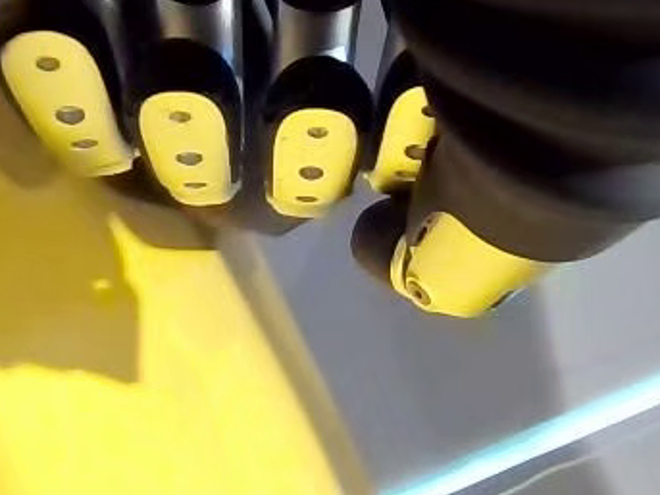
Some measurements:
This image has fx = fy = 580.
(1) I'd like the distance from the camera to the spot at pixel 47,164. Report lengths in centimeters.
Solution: 13.9
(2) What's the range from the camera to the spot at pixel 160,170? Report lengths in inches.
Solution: 4.1
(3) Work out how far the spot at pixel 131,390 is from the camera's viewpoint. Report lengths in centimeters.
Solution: 12.0
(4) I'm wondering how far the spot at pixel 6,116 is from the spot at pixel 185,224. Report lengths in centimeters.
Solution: 4.9
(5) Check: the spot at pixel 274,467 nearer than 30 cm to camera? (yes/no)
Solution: Yes.
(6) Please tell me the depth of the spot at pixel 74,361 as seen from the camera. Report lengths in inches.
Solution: 4.5
